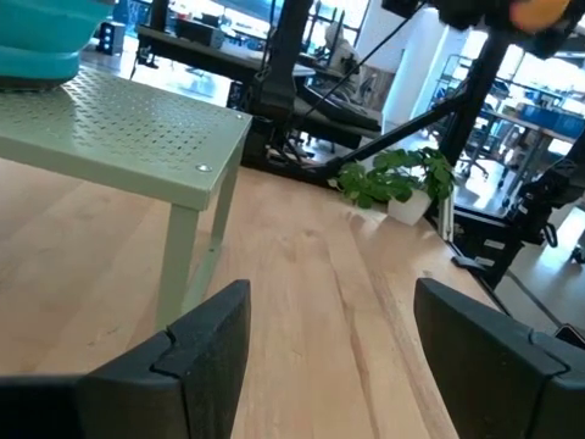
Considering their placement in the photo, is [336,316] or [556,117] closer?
[336,316]

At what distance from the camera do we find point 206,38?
3.949ft

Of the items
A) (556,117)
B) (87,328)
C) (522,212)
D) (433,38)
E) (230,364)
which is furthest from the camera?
(433,38)

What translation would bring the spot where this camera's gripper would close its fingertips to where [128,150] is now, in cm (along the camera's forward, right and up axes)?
(10.5, -10.0, 5.8)

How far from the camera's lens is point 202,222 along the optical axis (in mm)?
494

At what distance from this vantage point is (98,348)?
0.918ft

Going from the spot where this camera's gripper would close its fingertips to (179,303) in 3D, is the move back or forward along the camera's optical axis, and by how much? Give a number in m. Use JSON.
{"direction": "forward", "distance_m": 0.117}

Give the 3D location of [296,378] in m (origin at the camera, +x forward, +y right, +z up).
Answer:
(0.308, 0.003, -0.125)

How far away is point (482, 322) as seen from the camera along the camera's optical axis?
0.076 metres

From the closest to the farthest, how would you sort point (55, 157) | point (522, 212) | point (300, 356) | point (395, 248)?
point (55, 157) → point (300, 356) → point (395, 248) → point (522, 212)

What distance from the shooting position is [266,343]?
0.334 m

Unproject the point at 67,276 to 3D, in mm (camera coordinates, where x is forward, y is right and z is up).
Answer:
(337, -193, -49)

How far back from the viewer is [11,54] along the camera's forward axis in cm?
23.4

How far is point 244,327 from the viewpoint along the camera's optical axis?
0.310 feet

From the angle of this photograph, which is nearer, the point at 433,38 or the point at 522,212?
the point at 522,212

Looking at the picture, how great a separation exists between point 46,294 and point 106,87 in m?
0.178

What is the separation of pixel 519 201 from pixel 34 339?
90.4 centimetres

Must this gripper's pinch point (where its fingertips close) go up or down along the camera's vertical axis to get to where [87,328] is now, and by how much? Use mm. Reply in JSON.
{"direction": "down", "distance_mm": 61}

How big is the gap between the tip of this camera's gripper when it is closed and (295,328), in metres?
0.264

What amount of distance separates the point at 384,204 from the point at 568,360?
682mm

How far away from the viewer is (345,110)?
113.6cm

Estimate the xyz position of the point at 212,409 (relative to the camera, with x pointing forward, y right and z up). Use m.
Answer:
(0.073, -0.015, -0.036)

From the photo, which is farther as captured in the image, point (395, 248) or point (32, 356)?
point (395, 248)

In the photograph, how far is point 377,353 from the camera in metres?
0.363

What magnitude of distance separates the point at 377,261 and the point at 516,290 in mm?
2814

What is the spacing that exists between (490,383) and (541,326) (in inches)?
115.05

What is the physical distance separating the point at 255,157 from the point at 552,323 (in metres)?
2.669
